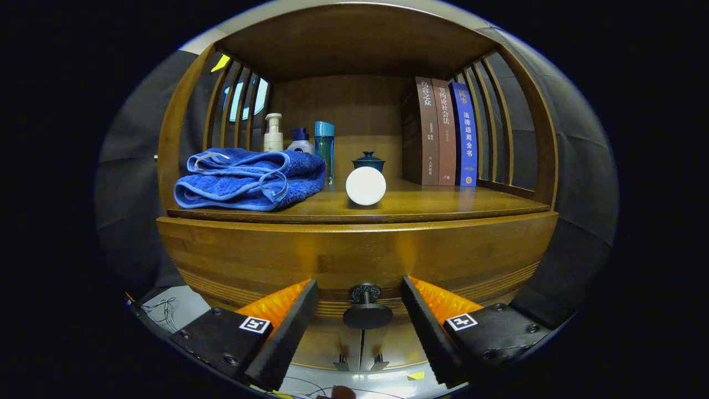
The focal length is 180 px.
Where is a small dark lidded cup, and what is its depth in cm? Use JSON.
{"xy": [368, 161], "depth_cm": 35.6}
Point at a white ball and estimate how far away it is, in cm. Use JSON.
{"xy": [365, 186], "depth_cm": 15.8}
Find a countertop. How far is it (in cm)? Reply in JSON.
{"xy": [443, 202], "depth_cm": 18.0}
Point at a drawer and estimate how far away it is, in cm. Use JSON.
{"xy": [266, 260], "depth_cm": 12.2}
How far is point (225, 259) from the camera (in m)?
0.122
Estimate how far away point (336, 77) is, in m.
0.390
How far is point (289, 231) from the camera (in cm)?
11.8
